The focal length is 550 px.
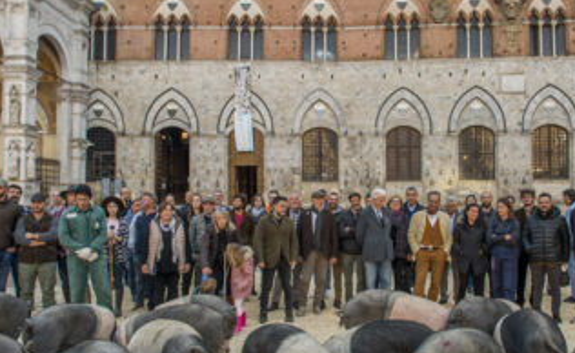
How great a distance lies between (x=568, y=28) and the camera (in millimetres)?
24467

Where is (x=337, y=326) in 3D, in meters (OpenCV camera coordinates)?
(0.86, 2.47, 9.01)

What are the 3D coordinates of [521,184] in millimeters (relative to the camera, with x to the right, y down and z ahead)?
(10810, 384, 24448)

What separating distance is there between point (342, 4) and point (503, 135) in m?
9.77

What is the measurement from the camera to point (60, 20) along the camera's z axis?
23738 mm

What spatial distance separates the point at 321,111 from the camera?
26.2m

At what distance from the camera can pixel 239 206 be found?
10.8 meters

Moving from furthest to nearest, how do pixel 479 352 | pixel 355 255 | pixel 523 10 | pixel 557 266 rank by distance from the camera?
pixel 523 10, pixel 355 255, pixel 557 266, pixel 479 352

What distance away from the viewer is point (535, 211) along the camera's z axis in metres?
9.00

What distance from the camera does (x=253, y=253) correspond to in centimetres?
1016

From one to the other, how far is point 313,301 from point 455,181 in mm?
16388

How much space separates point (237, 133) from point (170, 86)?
4.15 m

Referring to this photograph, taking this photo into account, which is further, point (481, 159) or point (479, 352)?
point (481, 159)

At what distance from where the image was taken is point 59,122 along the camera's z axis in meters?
24.5

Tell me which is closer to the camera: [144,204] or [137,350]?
[137,350]

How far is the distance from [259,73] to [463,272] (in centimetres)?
1874

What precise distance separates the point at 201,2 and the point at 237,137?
6.88m

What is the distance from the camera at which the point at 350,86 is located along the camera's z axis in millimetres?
26006

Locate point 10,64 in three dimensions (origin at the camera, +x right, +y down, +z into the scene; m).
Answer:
(-9.52, -3.88, 20.54)

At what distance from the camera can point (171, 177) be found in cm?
2797

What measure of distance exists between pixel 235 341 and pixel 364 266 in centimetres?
294

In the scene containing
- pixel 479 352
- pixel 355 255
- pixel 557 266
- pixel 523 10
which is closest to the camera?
pixel 479 352

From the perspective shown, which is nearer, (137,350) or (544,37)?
(137,350)
